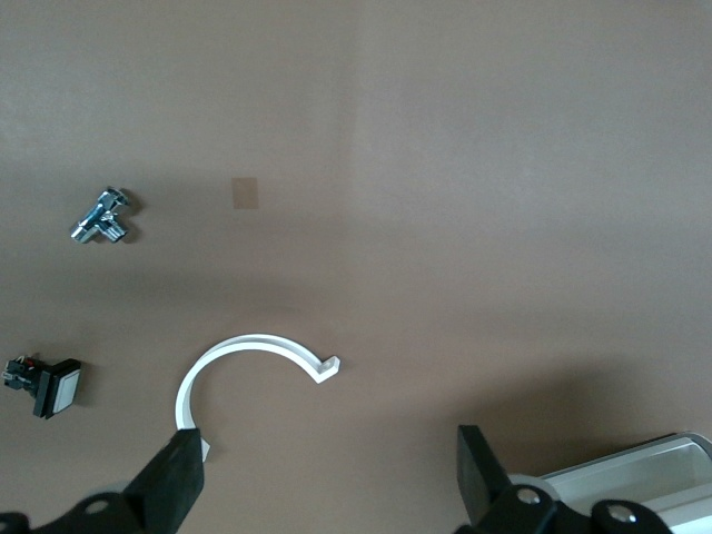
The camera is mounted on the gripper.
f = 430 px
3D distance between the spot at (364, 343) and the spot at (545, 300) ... 8in
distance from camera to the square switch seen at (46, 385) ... 16in
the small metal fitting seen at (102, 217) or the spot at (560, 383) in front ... the small metal fitting seen at (102, 217)
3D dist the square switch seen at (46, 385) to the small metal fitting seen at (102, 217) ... 7in
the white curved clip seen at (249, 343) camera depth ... 17in
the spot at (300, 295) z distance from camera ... 17in
